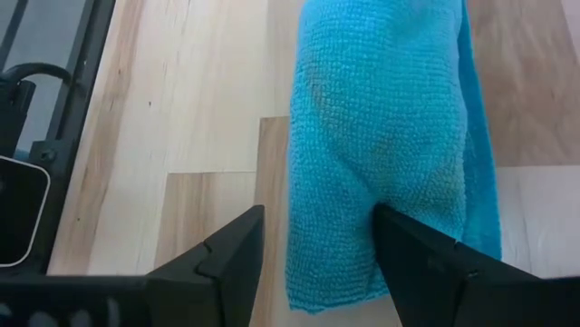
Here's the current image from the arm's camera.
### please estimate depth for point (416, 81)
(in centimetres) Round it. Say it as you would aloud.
ten centimetres

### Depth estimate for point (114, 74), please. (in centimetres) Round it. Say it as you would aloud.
fifteen centimetres

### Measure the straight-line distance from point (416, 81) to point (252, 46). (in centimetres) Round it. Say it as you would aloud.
eight centimetres

